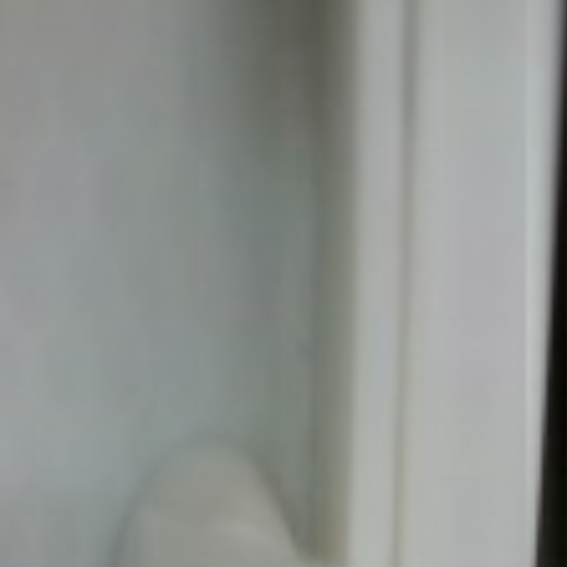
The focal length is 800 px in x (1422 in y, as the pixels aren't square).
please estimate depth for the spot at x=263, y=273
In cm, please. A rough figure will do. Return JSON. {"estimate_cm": 14}
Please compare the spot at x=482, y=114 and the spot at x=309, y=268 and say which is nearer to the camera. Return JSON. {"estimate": "spot at x=482, y=114"}
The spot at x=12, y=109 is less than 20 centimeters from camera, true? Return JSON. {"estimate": true}
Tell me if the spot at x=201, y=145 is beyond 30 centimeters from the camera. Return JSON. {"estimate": false}
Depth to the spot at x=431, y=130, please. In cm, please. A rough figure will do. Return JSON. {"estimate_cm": 12}
